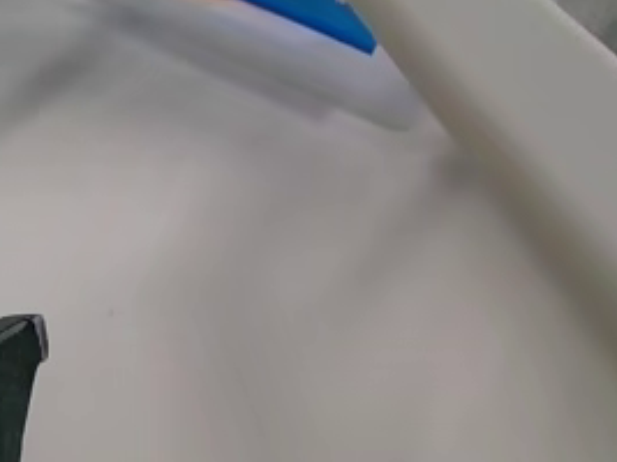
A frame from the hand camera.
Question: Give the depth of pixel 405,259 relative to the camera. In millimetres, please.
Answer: 288 millimetres

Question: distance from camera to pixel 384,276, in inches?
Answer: 11.0 inches

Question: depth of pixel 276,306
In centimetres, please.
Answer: 25.7 centimetres

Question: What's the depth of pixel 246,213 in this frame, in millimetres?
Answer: 298 millimetres

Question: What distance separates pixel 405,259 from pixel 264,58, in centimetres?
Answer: 14.5 centimetres

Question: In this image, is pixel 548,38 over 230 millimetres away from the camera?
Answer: No

